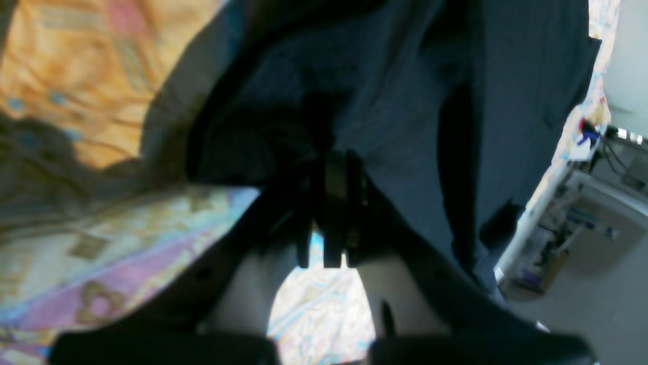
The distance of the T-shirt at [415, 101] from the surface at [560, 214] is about 161.6 cm.
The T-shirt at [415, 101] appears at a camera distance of 15.0 cm.
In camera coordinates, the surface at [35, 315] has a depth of 8.0 cm.
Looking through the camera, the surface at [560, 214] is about 133.4 cm away.
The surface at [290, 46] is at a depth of 8.7 cm.
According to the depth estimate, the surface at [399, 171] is 16.7 cm from the camera.
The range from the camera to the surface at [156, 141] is 8.2 cm.
